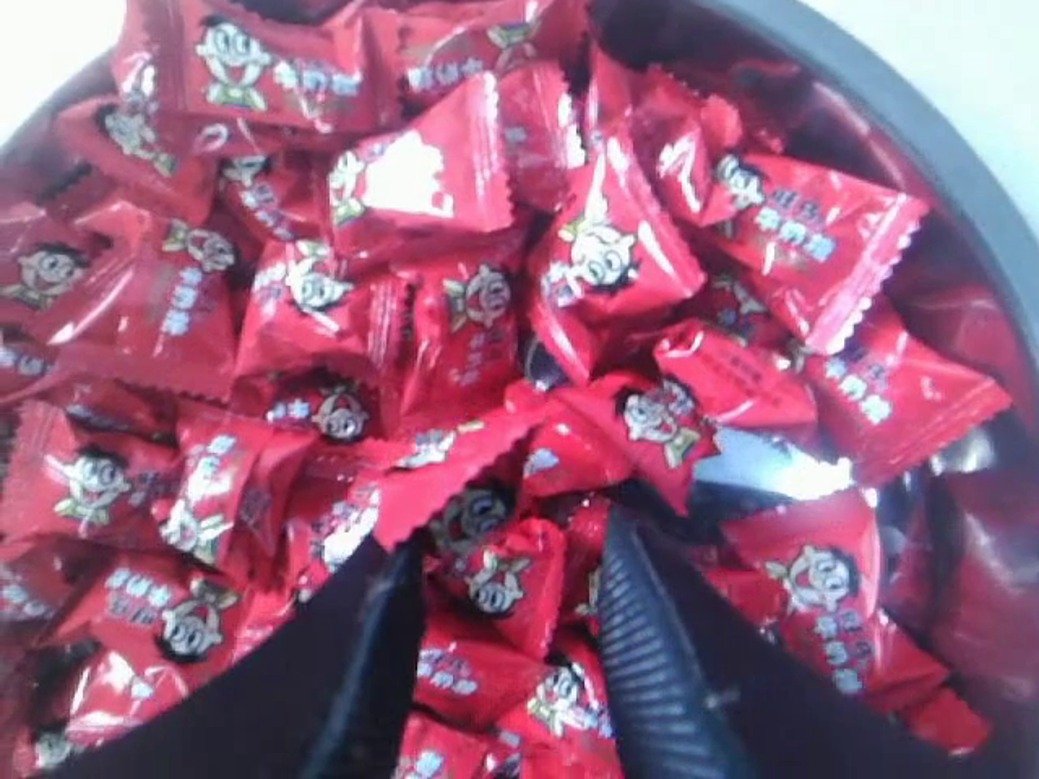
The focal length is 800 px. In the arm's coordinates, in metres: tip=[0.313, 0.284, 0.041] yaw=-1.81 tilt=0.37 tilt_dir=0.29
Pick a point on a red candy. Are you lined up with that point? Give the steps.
Red candy: at (896, 401)
Spot straight below the gripper: (551, 505)
Gap right in the picture ≈ 0.063 m
Gap up in the picture ≈ 0.024 m
Picture right, in the arm's axes = (cos(yaw), sin(yaw)) = (cos(-1.81), sin(-1.81)) = (-0.237, -0.972)
Picture up, in the arm's axes = (-sin(yaw), cos(yaw)) = (0.972, -0.237)
Move = gap right · picture right + gap up · picture up = 0.063 · (-0.237, -0.972) + 0.024 · (0.972, -0.237) = (0.008, -0.067) m
Target = tip + move = (0.313, 0.284) + (0.008, -0.067) = (0.321, 0.217) m
Distance to move = √(0.008² + (-0.067)²) = 0.067 m
Lined up (within 0.02 m)? 0.067 ≥ 0.02, so no
